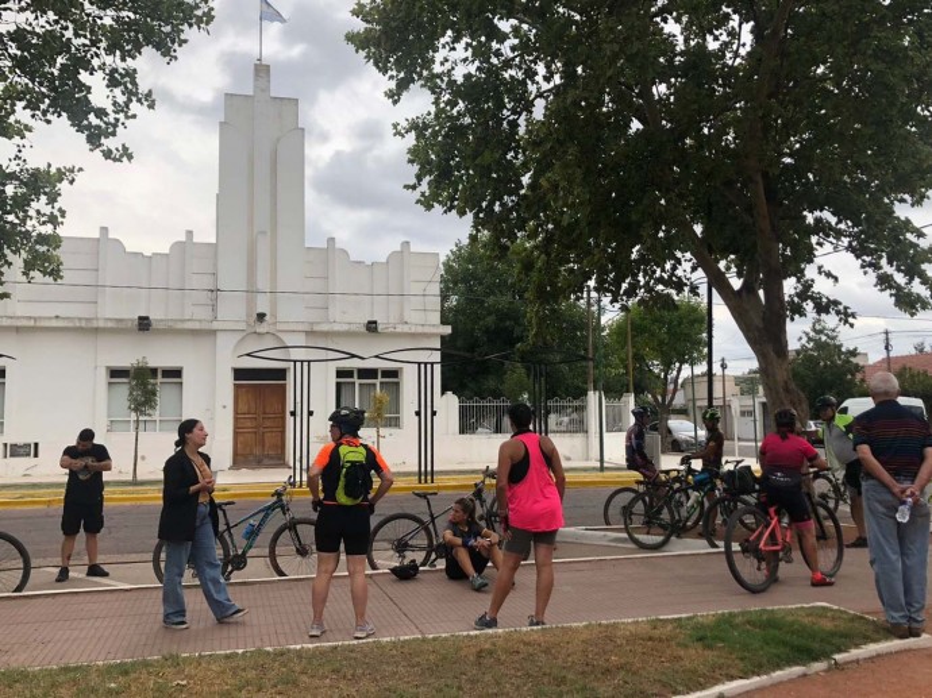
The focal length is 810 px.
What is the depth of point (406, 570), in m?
8.27
